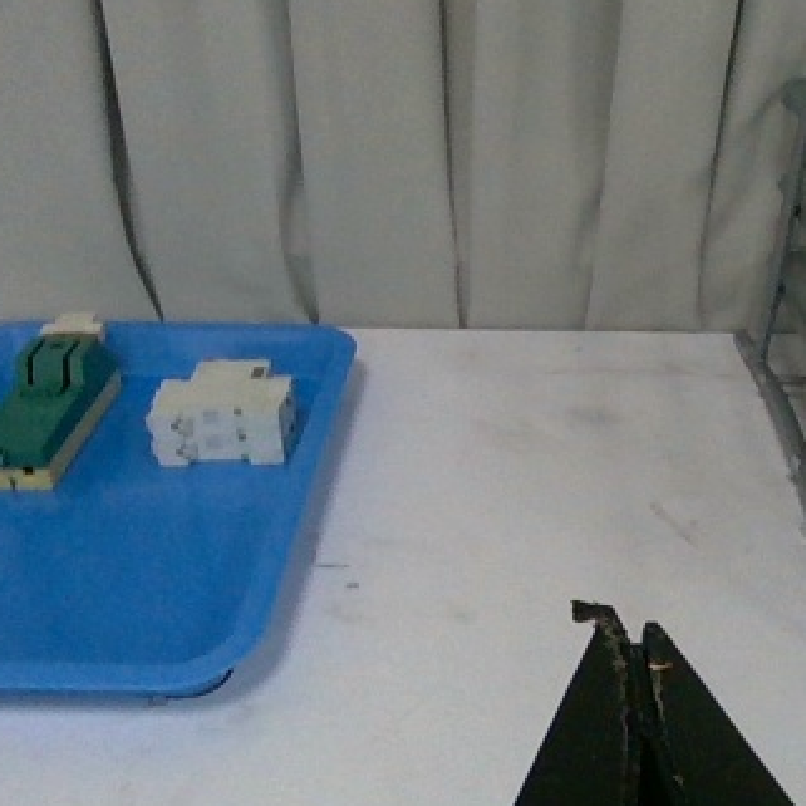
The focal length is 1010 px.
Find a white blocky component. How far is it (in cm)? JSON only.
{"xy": [232, 413], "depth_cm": 58.6}
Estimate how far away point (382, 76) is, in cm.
63.8
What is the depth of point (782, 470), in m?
0.602
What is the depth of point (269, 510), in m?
0.561
